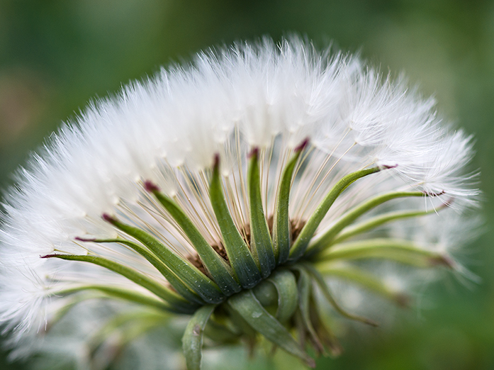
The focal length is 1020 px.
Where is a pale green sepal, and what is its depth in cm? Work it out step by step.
Pixel: (132, 277)
Opposite edges: (47, 254), (194, 305)
Size in pixels = √((194 − 47)² + (305 − 254)²) = 156 px
True size ≈ 1.3 cm
Distance = focal length × true size ÷ size in pixels = 1020 × 1.3 ÷ 156 = 8.5 cm
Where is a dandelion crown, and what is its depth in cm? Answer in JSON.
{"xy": [227, 205], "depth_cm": 8.3}
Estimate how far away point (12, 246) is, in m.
0.086
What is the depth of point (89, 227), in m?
0.083
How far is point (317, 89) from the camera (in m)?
0.083
